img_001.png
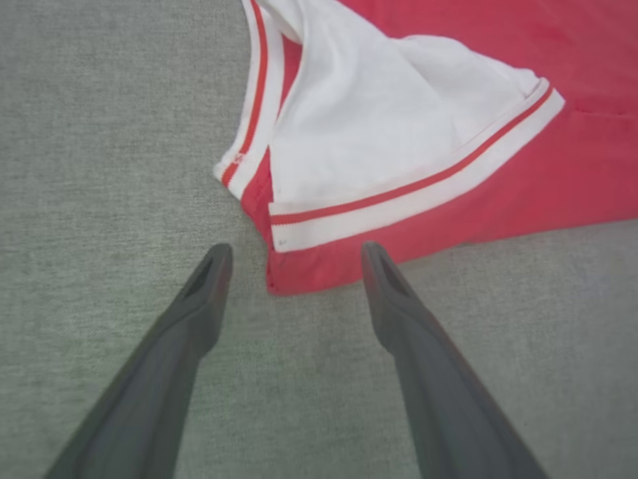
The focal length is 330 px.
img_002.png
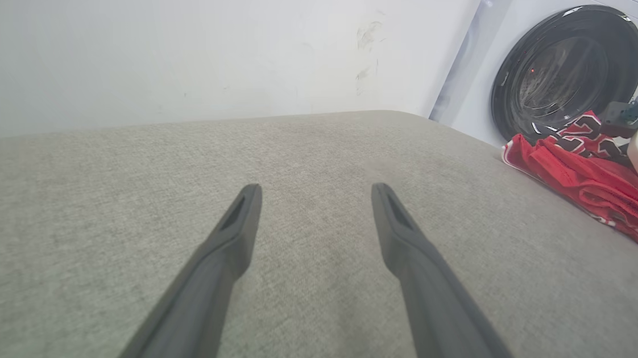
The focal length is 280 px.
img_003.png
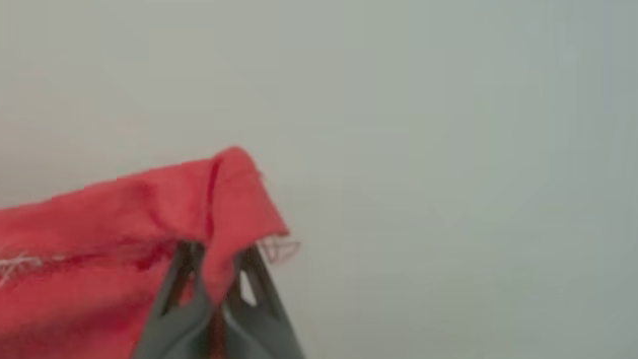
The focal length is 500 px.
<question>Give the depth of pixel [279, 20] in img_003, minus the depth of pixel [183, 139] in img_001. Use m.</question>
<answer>0.086 meters.</answer>
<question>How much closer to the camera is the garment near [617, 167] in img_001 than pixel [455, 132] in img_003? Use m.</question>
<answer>0.083 meters.</answer>
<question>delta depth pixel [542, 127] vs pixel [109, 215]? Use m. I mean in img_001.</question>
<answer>About 0.028 meters.</answer>
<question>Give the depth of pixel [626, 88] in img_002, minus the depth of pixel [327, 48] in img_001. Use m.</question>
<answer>0.702 meters.</answer>
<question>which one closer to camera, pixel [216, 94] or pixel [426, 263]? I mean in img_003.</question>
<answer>Pixel [216, 94].</answer>
